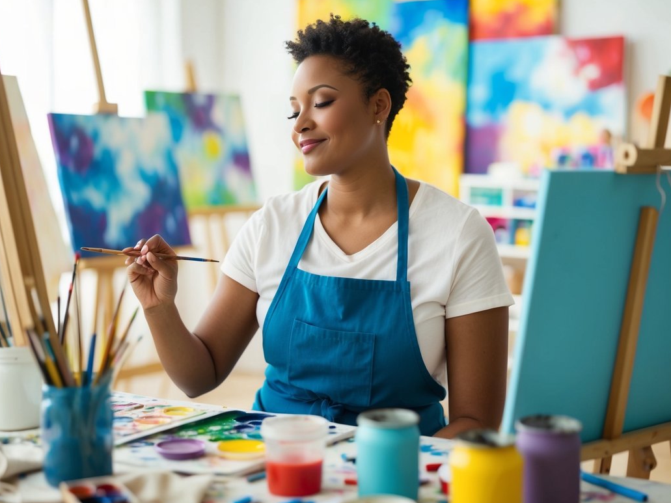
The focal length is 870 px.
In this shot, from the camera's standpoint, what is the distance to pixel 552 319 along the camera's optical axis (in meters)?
1.28

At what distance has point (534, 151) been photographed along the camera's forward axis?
414cm

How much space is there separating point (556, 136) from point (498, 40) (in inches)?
22.2

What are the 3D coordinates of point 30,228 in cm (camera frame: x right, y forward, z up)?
(-51, 146, 4)

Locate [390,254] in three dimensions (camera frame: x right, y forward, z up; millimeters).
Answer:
(118, 1877, -7)

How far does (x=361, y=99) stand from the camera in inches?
76.4

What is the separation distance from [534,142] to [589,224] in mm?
2914

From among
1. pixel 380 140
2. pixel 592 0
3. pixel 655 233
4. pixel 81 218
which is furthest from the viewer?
pixel 592 0

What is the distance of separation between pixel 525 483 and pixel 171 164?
296cm

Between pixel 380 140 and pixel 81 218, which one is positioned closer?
pixel 380 140

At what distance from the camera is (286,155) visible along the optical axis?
5.02m

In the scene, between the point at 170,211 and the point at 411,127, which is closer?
the point at 170,211

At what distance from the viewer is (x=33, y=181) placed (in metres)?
3.06

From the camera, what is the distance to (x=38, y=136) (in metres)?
3.97

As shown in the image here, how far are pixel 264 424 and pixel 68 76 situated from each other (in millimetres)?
3280

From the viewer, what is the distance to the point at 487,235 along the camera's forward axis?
187 centimetres

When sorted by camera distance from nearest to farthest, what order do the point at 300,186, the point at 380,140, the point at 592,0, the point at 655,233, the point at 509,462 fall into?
the point at 509,462 → the point at 655,233 → the point at 380,140 → the point at 592,0 → the point at 300,186

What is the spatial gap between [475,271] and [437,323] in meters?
0.13

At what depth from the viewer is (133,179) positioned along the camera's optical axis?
3.64 meters

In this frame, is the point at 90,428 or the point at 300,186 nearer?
the point at 90,428

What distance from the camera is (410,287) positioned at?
1.84 metres

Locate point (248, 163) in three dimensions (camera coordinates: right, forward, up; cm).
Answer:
(-46, 458, 47)

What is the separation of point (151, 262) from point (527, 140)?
9.06ft
